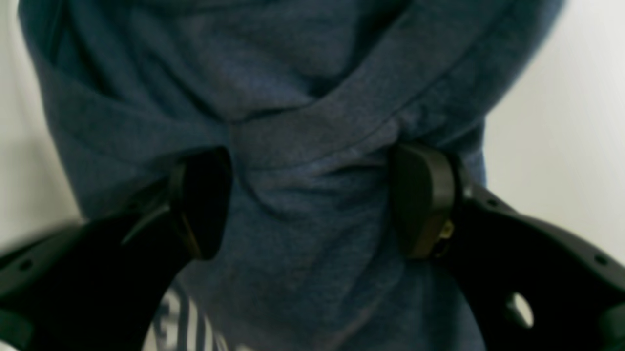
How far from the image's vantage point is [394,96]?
0.094 meters

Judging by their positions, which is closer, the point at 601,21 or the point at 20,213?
the point at 601,21

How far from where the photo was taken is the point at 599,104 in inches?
4.32

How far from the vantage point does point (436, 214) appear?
7.3cm

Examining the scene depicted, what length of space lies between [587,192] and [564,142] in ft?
0.085

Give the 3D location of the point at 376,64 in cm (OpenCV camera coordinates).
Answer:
(2.1, -4.0, 9.4)

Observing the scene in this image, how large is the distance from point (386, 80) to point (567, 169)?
0.097 metres

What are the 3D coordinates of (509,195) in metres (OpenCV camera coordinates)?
(0.094, 0.009, 0.129)

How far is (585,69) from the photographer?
108 mm

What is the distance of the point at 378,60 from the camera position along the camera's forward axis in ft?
0.308

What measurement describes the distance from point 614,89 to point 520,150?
0.040m

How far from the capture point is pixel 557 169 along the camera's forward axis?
12.0 centimetres

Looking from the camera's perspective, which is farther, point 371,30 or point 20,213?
point 20,213

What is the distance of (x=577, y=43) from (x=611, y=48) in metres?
0.012

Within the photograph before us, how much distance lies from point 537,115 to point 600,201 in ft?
0.159

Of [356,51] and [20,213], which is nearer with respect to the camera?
[356,51]

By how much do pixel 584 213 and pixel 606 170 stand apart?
0.021m

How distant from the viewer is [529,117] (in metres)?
0.119

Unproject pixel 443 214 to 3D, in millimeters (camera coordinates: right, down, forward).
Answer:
(35, 10, 73)

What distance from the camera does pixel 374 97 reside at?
0.095m

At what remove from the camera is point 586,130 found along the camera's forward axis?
0.113m
